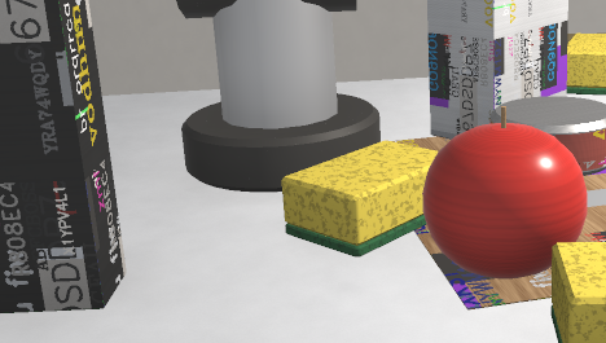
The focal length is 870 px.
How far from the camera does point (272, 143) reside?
0.547m

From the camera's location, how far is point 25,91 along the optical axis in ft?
1.282

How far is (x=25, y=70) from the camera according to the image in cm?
38.8

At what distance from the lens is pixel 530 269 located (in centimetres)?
39.2

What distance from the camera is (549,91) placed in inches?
25.57

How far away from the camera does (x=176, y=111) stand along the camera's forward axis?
2.564 feet

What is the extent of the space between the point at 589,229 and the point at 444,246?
108 millimetres

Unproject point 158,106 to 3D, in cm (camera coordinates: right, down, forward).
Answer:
(-12.9, -5.9, 80.5)

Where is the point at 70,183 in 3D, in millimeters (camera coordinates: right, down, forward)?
(-103, 5, 403)

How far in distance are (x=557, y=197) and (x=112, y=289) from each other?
8.49 inches

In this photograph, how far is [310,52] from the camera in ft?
1.849

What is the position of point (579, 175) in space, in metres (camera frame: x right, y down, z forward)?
(0.127, 0.002, 0.393)

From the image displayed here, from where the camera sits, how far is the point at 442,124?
64.4 centimetres

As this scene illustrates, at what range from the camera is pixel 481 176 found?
1.252 ft
